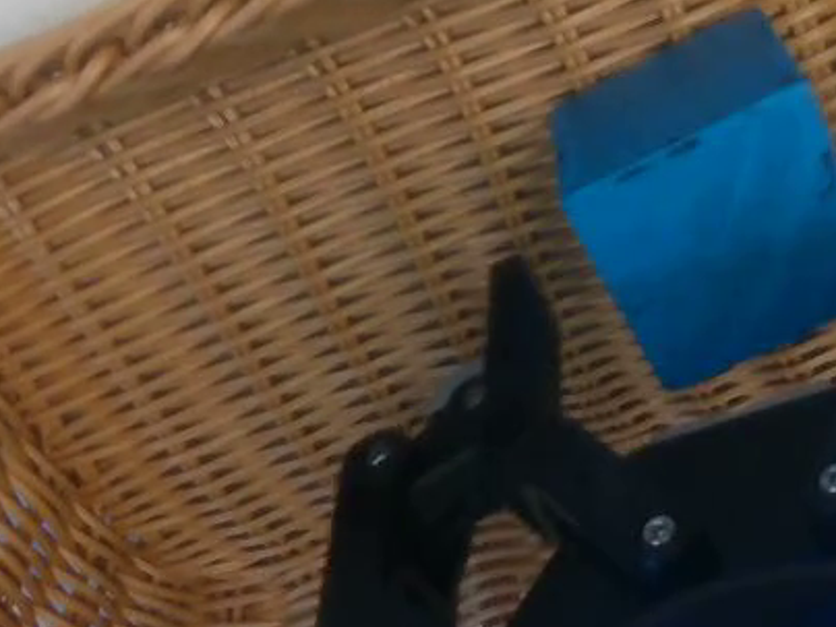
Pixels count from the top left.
Q: gripper aperture needed for the blue cube?
A: I'd estimate 50 mm.
Q: Does the wicker basket or the blue cube sit farther from the camera?
A: The wicker basket lies farther out.
